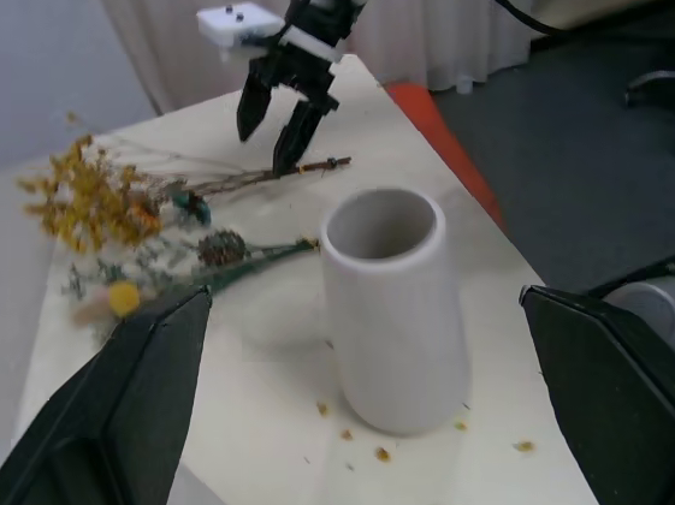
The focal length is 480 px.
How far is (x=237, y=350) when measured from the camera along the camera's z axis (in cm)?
33.9

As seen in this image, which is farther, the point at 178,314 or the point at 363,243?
the point at 363,243

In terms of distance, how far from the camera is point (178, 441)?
79mm

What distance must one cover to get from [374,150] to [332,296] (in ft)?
0.968

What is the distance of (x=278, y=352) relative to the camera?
0.332m

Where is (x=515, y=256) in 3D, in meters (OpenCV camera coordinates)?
(0.132, 0.003, 0.354)

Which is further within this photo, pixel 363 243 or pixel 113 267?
pixel 113 267

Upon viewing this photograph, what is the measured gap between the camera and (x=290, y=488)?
10.45 inches

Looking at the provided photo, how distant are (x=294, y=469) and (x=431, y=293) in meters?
0.145

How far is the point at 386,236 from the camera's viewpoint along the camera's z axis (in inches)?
9.51

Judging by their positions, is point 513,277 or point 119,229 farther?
point 119,229

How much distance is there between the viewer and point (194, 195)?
1.425ft

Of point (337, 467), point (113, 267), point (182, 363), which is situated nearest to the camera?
point (182, 363)

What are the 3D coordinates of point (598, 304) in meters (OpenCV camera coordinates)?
(0.046, 0.009, 0.084)

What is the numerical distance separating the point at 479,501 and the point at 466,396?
0.192ft

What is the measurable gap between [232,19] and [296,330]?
241 mm

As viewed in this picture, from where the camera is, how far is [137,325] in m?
0.075

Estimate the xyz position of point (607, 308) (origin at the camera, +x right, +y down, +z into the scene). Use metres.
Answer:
(0.046, 0.010, 0.082)

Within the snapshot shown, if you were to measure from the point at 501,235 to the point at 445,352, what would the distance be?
168 mm

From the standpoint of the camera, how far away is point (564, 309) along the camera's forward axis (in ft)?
0.290

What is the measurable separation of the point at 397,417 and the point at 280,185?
27.7 cm

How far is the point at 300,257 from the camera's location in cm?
39.3

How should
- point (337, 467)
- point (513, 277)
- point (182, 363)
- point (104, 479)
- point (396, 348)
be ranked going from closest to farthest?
point (104, 479) → point (182, 363) → point (396, 348) → point (337, 467) → point (513, 277)
